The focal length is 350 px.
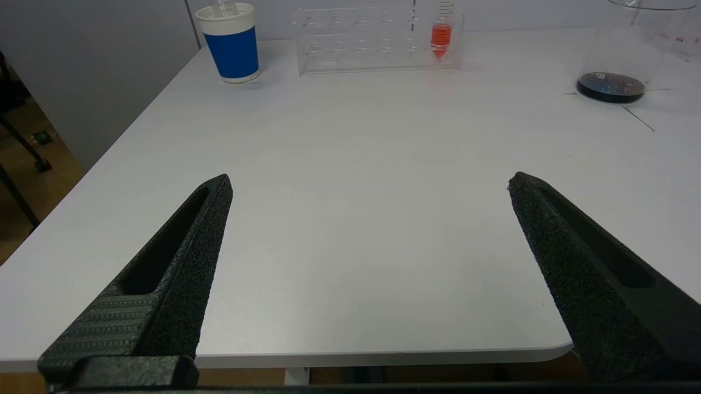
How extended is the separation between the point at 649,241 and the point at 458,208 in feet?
0.47

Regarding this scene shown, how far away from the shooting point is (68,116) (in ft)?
2.81

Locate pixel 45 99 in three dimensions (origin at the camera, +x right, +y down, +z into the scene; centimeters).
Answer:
(-71.0, -22.3, 82.3)

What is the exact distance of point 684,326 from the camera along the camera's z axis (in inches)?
2.53

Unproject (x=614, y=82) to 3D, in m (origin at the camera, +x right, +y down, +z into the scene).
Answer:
(0.319, -0.134, 0.418)

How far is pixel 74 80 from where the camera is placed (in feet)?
2.57

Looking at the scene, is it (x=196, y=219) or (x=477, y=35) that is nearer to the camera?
(x=196, y=219)

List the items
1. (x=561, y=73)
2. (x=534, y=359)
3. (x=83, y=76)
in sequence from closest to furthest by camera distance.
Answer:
1. (x=534, y=359)
2. (x=561, y=73)
3. (x=83, y=76)

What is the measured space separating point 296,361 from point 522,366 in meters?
0.15

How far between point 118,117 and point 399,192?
81.9 centimetres

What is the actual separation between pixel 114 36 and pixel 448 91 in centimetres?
67.3

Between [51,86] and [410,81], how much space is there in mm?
824

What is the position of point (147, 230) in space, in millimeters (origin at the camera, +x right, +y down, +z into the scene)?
(-173, 31, 305)

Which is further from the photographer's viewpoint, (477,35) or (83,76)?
(83,76)

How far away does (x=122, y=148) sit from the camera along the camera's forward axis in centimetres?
40.6

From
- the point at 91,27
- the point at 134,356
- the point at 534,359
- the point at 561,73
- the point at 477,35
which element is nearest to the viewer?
the point at 134,356

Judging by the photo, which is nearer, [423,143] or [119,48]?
[423,143]

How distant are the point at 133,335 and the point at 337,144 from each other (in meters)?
0.34

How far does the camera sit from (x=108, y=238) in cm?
30.0

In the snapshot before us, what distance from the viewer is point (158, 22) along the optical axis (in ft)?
2.23

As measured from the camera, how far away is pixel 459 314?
0.23m

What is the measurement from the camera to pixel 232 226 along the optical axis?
0.30m

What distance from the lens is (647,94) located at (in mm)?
434
